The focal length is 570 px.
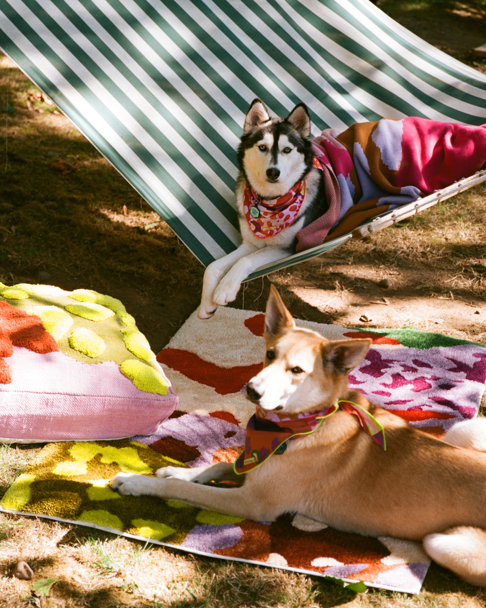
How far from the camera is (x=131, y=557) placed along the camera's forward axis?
2193 millimetres

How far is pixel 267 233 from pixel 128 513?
1864 mm

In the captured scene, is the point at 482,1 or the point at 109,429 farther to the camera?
the point at 482,1

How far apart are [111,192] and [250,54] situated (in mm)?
1705

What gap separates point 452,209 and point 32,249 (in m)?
3.73

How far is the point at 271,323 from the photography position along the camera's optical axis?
2420 millimetres

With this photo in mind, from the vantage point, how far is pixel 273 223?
3506 millimetres

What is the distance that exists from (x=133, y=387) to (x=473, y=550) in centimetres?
158

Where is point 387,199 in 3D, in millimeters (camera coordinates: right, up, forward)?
(936, 677, 3719)

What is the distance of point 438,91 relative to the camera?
4.83 metres

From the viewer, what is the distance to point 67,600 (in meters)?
2.04

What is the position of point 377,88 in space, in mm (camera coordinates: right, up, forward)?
(1127, 1807, 4801)

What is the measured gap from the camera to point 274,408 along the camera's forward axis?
2221 millimetres

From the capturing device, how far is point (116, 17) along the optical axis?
170 inches

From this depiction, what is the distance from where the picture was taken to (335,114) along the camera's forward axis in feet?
14.9

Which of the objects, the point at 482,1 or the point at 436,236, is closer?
the point at 436,236

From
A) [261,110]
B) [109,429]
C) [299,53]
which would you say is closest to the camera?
[109,429]

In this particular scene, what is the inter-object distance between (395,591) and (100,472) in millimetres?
1305

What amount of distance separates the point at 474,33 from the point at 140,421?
856 cm

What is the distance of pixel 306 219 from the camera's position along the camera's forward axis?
3.64 metres

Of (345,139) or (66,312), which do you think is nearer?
(66,312)

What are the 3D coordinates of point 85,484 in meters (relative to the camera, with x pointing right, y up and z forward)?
(-0.67, -0.77, 2.43)

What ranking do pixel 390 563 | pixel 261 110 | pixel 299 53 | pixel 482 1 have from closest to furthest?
pixel 390 563 → pixel 261 110 → pixel 299 53 → pixel 482 1
